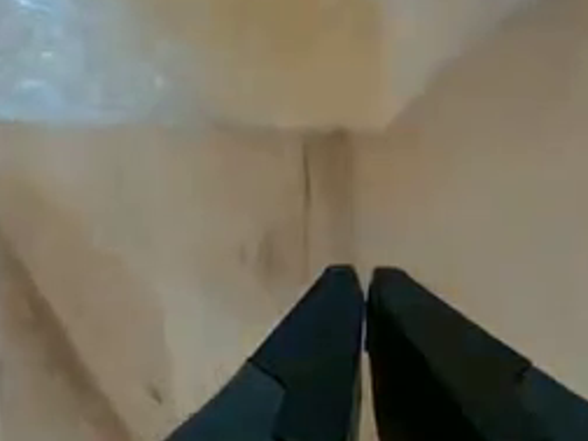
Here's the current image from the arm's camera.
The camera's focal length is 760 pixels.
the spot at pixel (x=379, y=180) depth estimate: 19.9cm
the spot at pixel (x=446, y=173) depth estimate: 19.8cm
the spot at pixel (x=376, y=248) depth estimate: 19.5cm
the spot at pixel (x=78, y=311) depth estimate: 20.0cm
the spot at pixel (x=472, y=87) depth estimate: 20.3cm
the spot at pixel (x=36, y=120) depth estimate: 21.5cm
